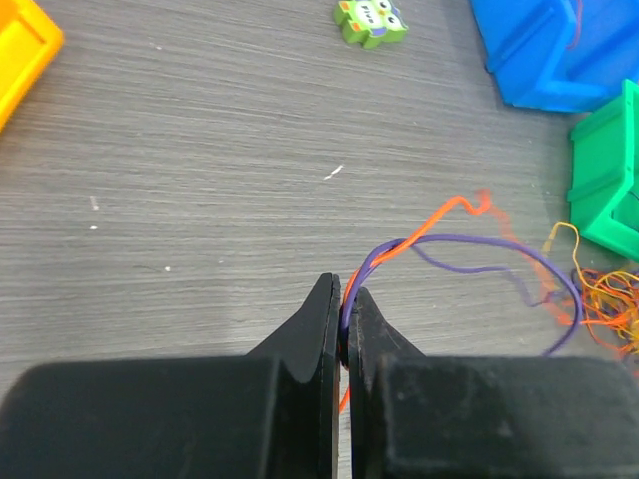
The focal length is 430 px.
Operator: Is it point 622,51 or point 387,346 that's farther from the camera?
Robot: Of the pair point 622,51 and point 387,346, the one farther out is point 622,51.
Operator: What's the camera depth reading for point 123,145? [cm] No need to be exact.
Robot: The photo places point 123,145 at a depth of 33 centimeters.
Operator: Depth reading at point 327,49? [cm] No need to be exact.
Robot: Measured from the camera, point 327,49 is 43 centimeters away.
